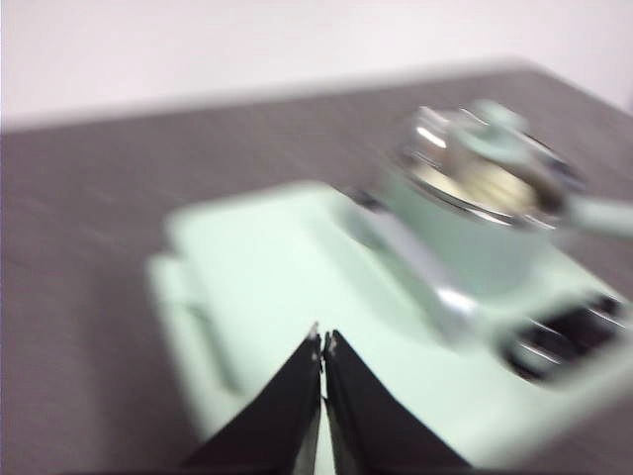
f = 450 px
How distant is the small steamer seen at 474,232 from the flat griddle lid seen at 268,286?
Around 6.3 inches.

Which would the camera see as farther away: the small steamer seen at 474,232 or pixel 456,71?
pixel 456,71

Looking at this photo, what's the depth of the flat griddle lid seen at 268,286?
About 12.8 inches from the camera.

